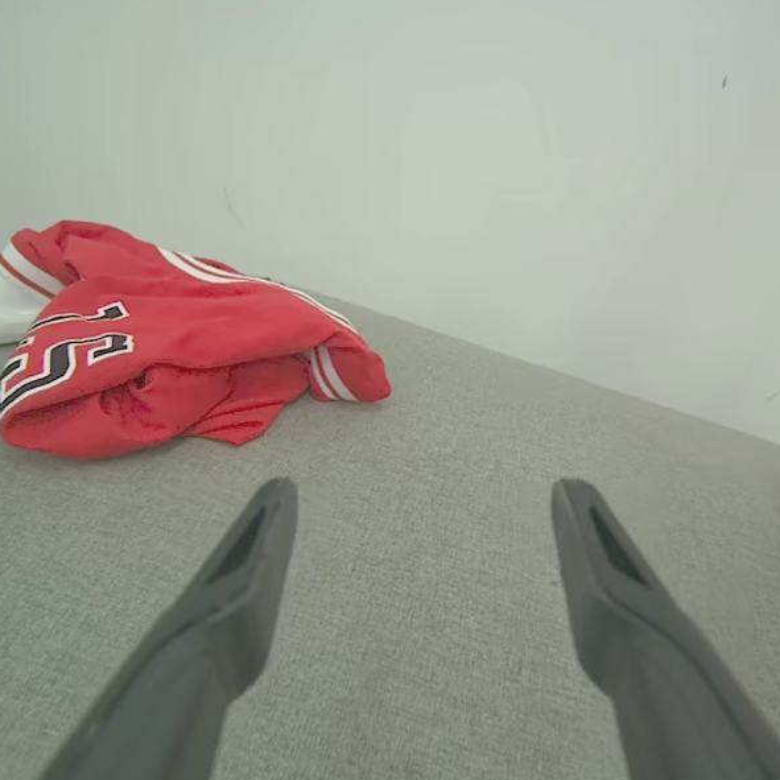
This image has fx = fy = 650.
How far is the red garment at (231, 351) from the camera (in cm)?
29.4
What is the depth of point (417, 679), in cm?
22.5
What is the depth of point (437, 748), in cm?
20.9
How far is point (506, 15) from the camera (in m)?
0.521
